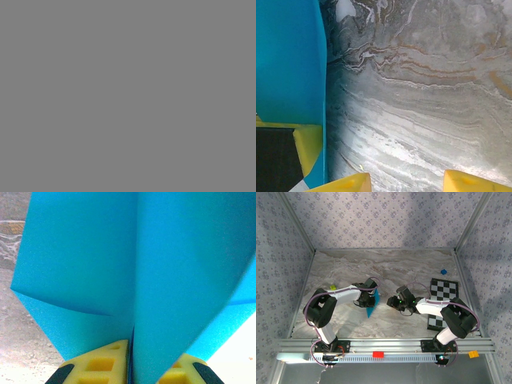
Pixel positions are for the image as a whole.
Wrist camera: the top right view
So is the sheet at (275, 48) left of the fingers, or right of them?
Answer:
left
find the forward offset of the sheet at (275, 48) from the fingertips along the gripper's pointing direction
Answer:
0.089 m
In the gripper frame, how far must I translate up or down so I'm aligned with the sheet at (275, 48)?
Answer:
up 0.034 m
